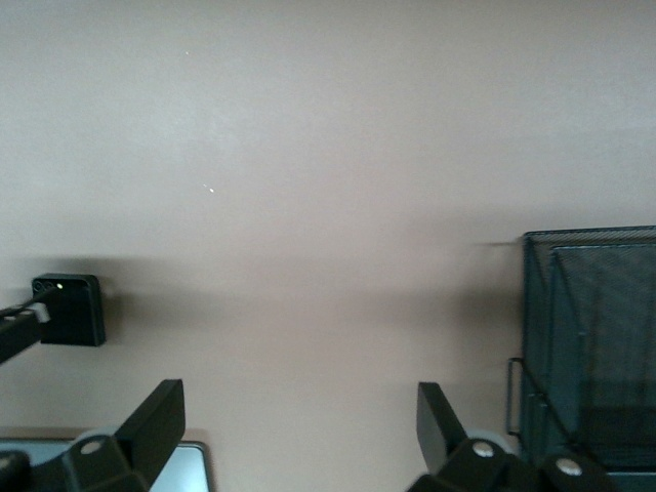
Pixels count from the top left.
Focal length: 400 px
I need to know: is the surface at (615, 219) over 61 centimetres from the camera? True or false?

False.

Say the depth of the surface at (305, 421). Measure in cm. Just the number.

46.1

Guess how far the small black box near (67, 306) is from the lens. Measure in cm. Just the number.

44.7

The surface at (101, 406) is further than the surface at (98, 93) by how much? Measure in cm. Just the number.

7.9

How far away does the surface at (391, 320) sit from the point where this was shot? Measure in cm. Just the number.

42.5

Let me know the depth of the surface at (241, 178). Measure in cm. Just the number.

41.0

